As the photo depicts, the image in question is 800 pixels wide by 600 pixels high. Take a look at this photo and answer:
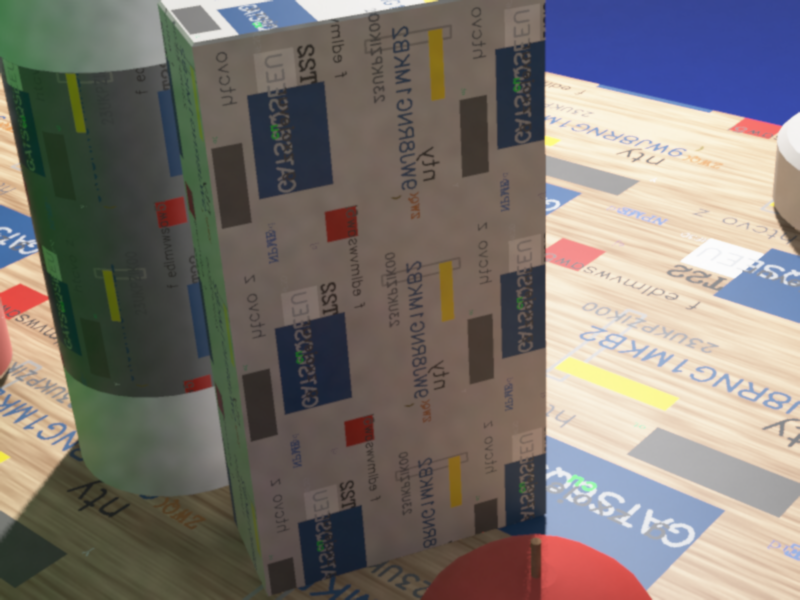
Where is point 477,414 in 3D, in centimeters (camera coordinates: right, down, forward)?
(2.3, 3.4, 40.5)

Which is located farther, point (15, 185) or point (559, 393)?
point (15, 185)

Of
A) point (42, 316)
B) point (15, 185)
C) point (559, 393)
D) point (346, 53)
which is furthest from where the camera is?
point (15, 185)

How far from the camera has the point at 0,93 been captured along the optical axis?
31.62 inches

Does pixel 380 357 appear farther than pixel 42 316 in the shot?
No

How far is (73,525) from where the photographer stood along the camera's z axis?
17.47 inches

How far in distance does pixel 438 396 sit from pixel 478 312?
0.03 m

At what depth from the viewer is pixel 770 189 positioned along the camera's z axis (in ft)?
2.08

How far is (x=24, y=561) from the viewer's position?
429 mm

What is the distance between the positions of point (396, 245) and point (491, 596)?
10.2cm

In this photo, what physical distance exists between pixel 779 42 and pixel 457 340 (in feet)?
10.65

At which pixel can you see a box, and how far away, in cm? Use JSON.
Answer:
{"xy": [368, 267], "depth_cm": 36.8}

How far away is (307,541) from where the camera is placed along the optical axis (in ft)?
1.32

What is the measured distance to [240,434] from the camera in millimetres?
386

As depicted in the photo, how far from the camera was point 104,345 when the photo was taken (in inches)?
16.84

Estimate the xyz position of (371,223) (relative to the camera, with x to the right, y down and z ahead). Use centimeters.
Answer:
(-0.8, -2.0, 36.2)

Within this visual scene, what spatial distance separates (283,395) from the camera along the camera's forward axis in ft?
1.24

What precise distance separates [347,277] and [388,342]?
0.03m
